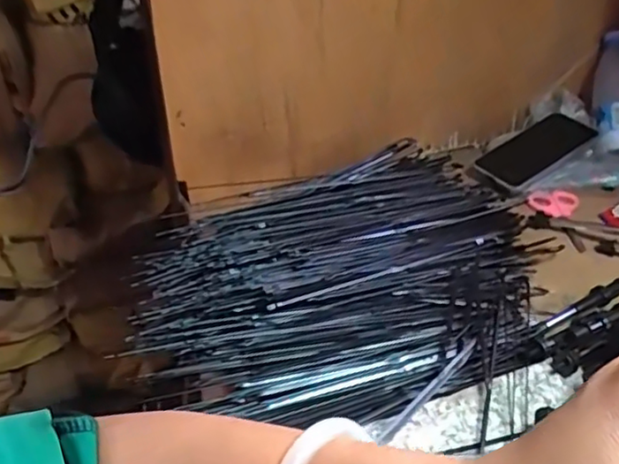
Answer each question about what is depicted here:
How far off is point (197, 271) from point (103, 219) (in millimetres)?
756

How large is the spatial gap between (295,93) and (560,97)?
14.86 inches

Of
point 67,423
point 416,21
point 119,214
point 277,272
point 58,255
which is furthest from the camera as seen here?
point 119,214

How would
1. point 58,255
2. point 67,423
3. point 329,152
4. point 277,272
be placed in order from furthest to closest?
point 58,255, point 329,152, point 277,272, point 67,423

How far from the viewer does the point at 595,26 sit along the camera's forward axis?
2.617ft

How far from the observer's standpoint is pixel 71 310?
132.6cm

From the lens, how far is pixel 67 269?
121.0 cm

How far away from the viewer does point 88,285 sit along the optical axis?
4.200 ft

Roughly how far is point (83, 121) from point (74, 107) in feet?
0.076

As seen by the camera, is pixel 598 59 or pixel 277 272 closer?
pixel 277 272

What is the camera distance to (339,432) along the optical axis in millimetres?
248

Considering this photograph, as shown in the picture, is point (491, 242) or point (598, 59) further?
point (598, 59)

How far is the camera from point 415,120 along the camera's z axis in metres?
0.788

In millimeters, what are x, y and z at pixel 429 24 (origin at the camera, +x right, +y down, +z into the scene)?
(137, -236, 707)

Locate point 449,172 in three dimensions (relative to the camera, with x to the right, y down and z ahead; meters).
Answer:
(0.154, -0.065, 0.674)

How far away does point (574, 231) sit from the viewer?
26.70 inches

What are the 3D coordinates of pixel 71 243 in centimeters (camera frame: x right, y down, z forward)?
(-42.1, 2.2, 110.5)

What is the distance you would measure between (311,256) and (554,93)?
0.472 m

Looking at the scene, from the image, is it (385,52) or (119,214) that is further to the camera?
(119,214)

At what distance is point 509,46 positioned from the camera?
74.8 cm

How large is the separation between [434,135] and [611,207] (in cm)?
23.8

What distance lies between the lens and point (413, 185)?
2.134 feet

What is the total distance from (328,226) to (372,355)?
0.502 feet
